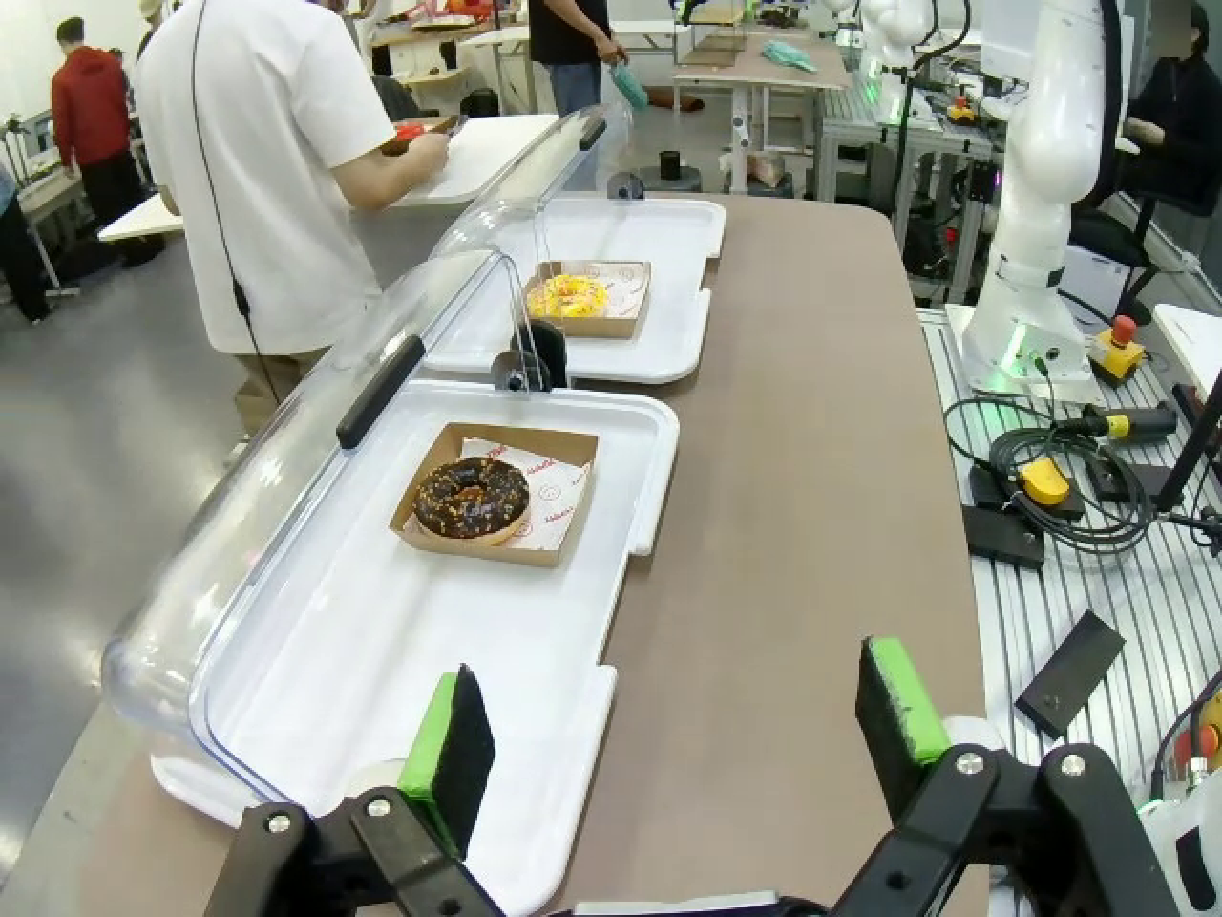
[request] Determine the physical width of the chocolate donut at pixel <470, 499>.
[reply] The chocolate donut at pixel <470, 499>: about 0.091 m.
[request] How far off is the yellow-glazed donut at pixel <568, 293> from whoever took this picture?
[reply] It's 0.766 m away.
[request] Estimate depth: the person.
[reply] Approximately 0.802 m.
